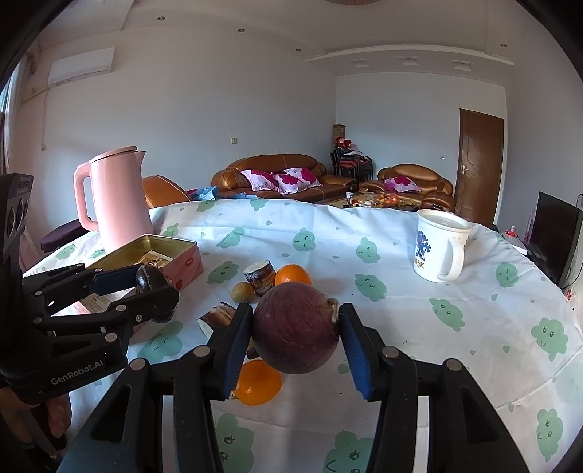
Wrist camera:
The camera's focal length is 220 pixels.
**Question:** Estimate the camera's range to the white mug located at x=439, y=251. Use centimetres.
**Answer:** 27.9 centimetres from the camera.

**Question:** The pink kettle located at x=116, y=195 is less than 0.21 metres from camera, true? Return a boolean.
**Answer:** False

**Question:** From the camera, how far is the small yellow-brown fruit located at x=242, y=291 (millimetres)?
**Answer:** 261 millimetres.

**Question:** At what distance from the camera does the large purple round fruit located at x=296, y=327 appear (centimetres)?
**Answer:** 9.7 centimetres.

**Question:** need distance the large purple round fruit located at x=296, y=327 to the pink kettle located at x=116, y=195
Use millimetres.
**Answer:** Around 471 millimetres, point to point.

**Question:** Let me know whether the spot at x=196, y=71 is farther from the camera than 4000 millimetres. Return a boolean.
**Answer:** False

